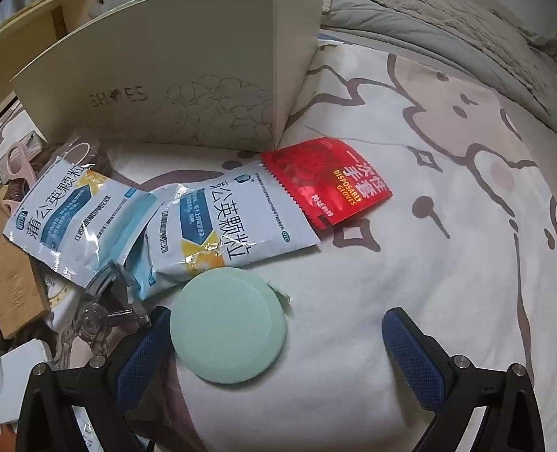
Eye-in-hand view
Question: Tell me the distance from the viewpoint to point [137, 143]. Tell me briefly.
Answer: Relative to the camera, point [137, 143] sits at a depth of 16.8 centimeters.

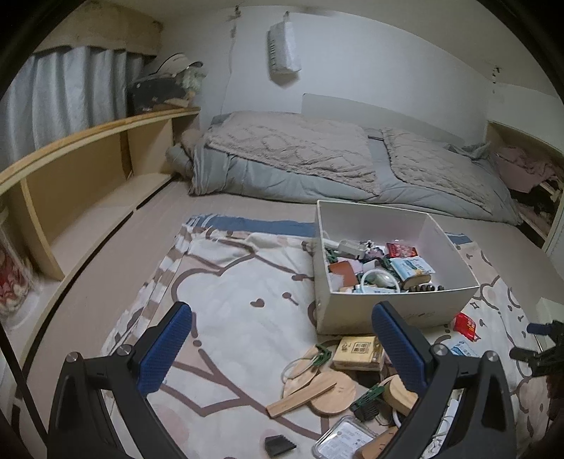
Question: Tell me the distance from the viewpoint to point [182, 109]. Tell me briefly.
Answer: Relative to the camera, point [182, 109] sits at a depth of 79.1 centimeters.

